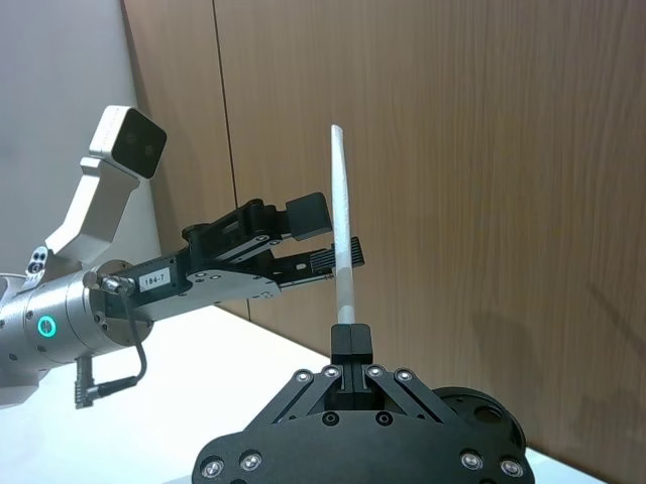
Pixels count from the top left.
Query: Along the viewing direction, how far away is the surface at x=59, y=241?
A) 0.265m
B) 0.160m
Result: A)
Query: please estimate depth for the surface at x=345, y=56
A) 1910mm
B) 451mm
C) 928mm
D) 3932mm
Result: B)
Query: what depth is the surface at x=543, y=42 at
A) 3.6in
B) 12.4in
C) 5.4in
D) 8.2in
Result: B)
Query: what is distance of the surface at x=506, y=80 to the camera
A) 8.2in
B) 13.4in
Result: B)
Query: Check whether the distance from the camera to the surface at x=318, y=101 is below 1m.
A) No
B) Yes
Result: B)
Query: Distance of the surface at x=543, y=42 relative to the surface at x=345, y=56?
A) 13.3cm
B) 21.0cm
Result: B)
